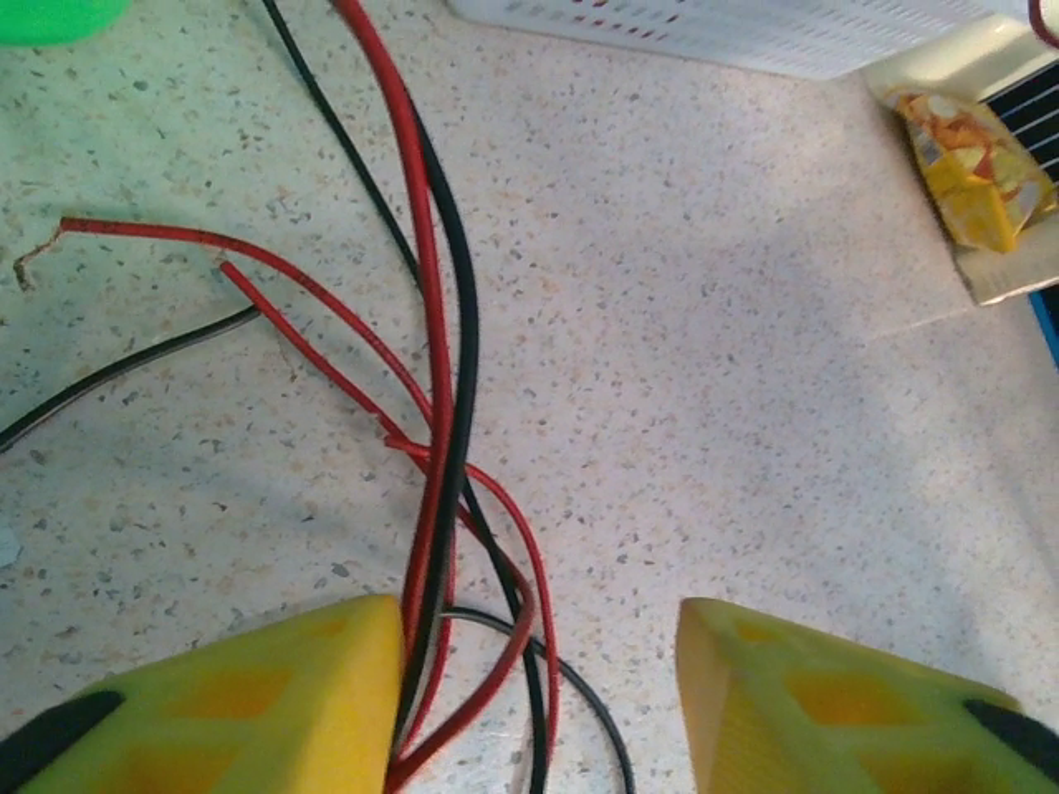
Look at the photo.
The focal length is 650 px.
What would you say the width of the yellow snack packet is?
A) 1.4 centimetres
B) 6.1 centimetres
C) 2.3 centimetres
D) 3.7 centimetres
B) 6.1 centimetres
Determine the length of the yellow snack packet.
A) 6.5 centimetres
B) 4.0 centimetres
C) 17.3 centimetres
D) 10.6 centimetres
D) 10.6 centimetres
